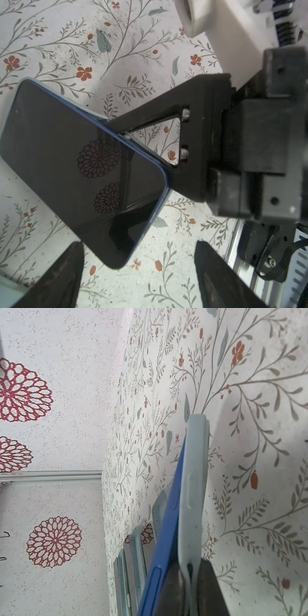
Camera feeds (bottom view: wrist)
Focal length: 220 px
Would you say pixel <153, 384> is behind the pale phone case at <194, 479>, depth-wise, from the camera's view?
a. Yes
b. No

a.

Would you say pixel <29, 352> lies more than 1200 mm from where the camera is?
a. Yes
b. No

b.

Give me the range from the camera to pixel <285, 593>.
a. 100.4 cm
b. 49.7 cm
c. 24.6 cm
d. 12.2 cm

d.

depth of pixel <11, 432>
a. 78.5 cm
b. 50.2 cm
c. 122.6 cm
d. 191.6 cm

a.

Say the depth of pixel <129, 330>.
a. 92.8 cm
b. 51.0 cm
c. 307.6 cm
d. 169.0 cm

b.

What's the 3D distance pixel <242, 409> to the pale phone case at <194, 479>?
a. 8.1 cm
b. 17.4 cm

a.

